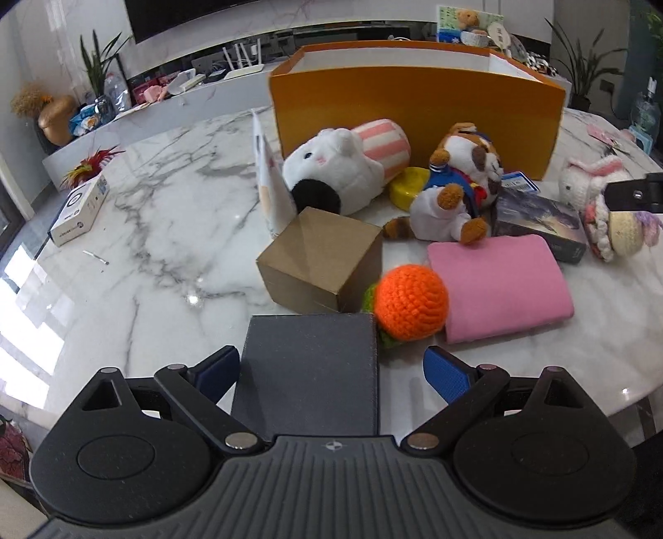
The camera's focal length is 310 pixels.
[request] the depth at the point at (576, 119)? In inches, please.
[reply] 17.0
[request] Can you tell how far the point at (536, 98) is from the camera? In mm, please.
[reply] 213
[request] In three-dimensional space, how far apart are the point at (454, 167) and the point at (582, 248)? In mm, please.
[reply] 128
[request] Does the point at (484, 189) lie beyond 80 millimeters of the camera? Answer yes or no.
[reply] Yes
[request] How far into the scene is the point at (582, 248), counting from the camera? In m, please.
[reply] 0.191
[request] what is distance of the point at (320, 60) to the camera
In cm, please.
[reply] 37.9
